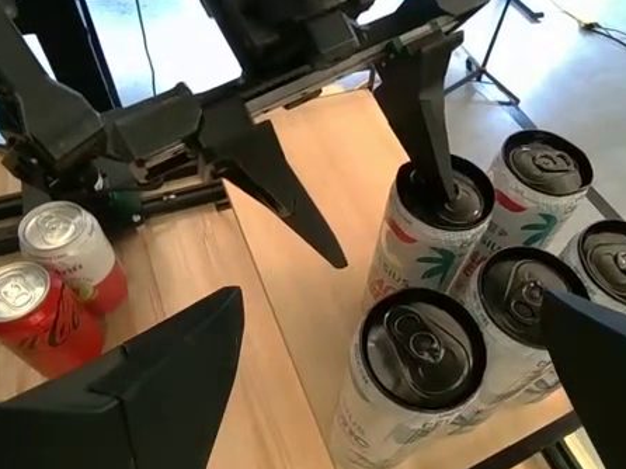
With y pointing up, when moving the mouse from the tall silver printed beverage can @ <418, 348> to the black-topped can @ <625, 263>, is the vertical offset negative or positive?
positive
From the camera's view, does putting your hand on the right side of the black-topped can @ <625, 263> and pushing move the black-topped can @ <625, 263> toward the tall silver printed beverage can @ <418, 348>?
yes
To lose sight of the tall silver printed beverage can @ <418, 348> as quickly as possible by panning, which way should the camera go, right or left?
left
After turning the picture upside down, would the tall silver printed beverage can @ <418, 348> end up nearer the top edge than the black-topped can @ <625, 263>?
yes
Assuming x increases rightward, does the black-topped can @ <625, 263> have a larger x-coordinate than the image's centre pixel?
yes
